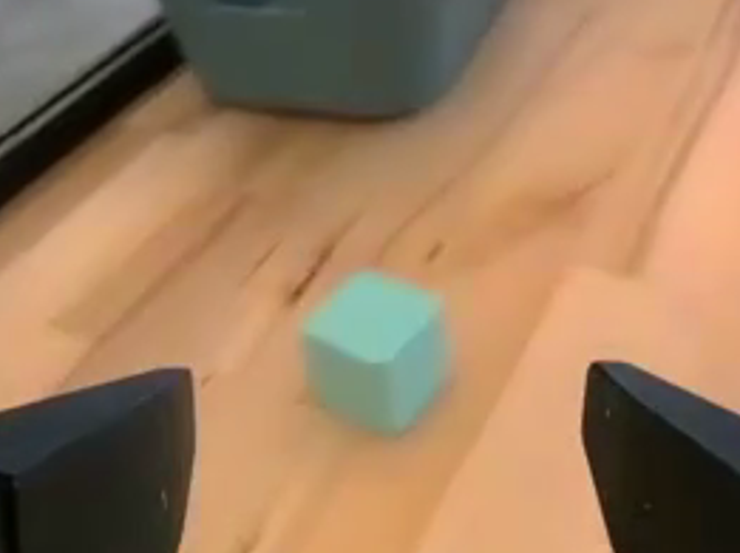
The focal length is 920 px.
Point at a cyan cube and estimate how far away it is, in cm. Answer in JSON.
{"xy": [375, 350], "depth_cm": 24.4}
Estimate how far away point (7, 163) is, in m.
0.384
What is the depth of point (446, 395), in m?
0.267
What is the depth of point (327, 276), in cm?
31.6
